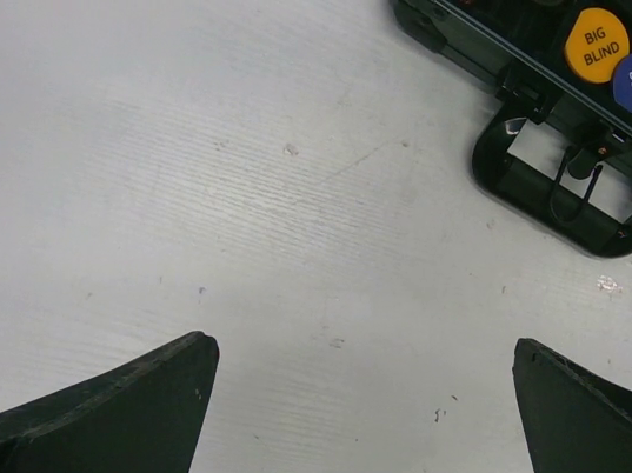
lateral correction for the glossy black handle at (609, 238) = Right
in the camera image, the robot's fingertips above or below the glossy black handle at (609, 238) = Below
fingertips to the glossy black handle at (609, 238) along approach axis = 6.3 in
